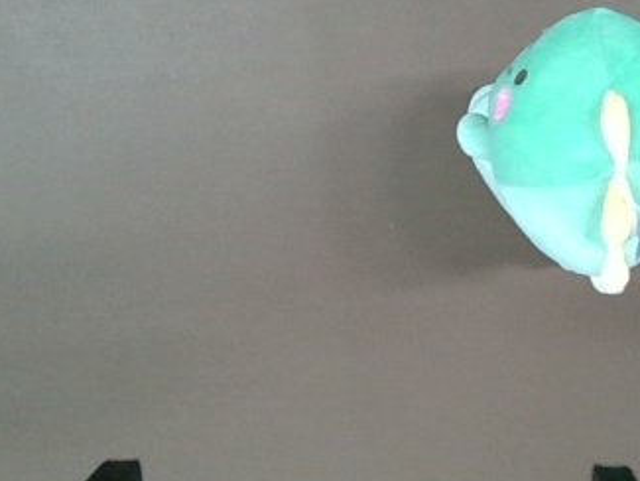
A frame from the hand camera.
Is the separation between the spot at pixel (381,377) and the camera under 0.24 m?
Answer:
No.
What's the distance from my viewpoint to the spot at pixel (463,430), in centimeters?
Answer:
About 54.6 cm.
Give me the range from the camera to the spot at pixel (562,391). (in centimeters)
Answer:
About 52.5 cm.
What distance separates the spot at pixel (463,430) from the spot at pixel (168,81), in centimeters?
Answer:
About 32.1 cm.
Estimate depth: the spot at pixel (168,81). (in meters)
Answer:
About 0.534 m.
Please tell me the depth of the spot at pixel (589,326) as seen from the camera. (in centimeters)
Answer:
About 51.2 cm.
